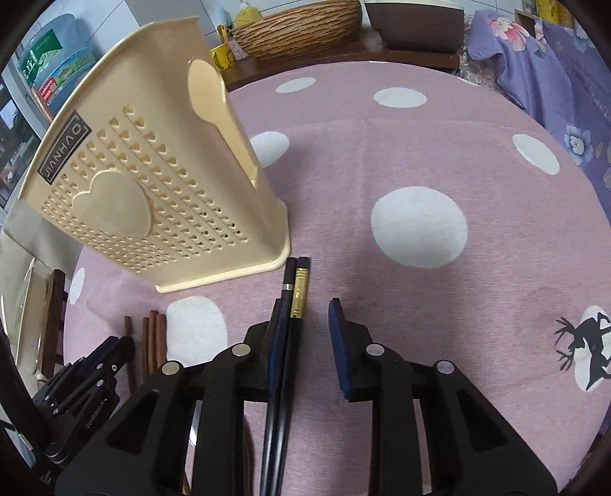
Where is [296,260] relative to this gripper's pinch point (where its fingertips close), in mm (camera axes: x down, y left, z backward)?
(-27, 7, -25)

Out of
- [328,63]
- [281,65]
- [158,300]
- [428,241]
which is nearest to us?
[428,241]

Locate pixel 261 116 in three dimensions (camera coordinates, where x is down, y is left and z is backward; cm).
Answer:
(-18.5, 6.3, -29.3)

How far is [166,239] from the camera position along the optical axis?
0.119 m

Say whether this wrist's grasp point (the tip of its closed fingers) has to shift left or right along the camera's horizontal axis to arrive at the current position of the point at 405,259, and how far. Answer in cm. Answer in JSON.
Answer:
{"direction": "right", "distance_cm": 6.1}

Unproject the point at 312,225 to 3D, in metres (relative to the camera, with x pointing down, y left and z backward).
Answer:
(-0.015, -0.005, -0.170)

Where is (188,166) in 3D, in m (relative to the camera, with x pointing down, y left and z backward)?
(-0.032, 0.047, -0.081)

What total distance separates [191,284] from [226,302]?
38 mm

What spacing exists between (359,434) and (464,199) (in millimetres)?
171

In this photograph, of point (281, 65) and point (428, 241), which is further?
point (281, 65)

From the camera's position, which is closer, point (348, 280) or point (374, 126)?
point (348, 280)

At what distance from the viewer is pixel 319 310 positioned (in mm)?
136

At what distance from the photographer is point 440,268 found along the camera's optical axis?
12.7cm

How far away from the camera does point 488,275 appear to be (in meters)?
0.114

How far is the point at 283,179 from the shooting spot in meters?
0.205

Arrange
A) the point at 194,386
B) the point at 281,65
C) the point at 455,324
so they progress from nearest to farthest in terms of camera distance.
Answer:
the point at 194,386 → the point at 455,324 → the point at 281,65

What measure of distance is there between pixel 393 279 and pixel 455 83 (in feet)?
1.089

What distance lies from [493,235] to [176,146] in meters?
0.188

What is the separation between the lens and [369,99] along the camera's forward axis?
247mm

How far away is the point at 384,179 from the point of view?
0.570 ft

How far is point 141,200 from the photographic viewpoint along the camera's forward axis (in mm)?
89

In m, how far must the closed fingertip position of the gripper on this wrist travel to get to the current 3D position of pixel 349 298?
0.026

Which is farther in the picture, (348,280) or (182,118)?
(348,280)

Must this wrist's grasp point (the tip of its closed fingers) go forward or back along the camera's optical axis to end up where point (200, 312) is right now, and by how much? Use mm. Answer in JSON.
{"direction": "forward", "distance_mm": 28}

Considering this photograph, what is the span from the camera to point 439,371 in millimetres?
61

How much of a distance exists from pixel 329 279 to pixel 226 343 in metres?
0.080

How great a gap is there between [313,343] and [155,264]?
12.2cm
